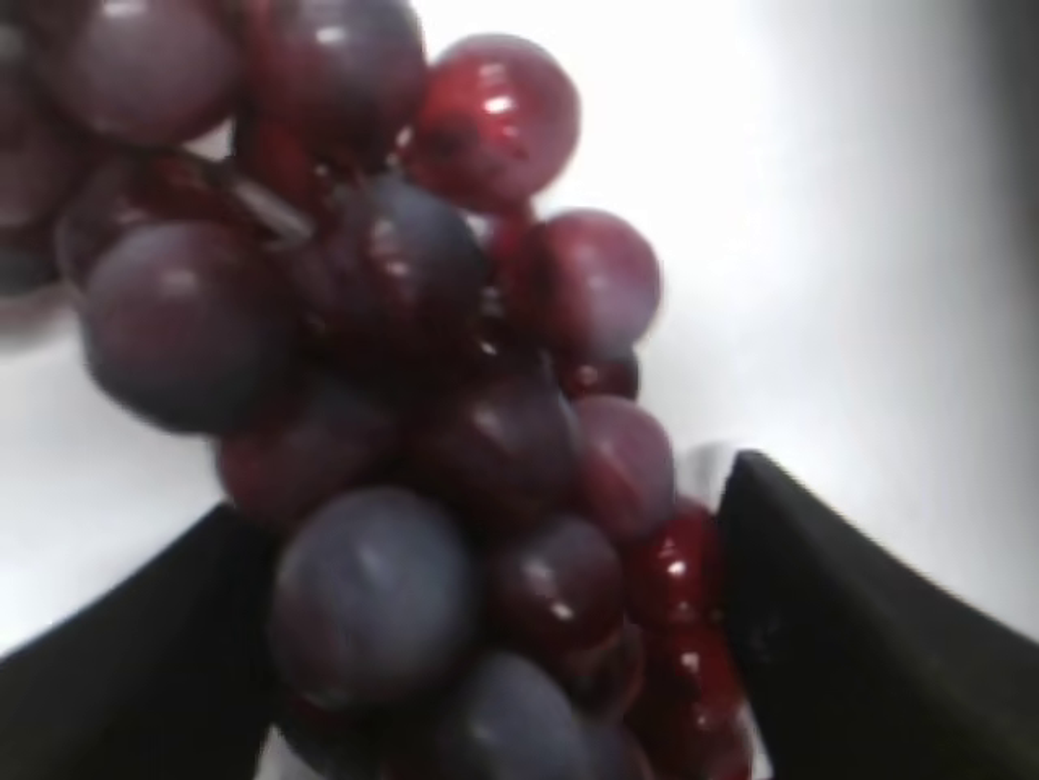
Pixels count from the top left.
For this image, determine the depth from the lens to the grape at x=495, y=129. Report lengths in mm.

~94 mm

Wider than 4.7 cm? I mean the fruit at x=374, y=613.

no

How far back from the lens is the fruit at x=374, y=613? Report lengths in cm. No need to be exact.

~8 cm

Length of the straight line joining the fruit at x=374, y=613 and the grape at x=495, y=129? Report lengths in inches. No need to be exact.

~2 in

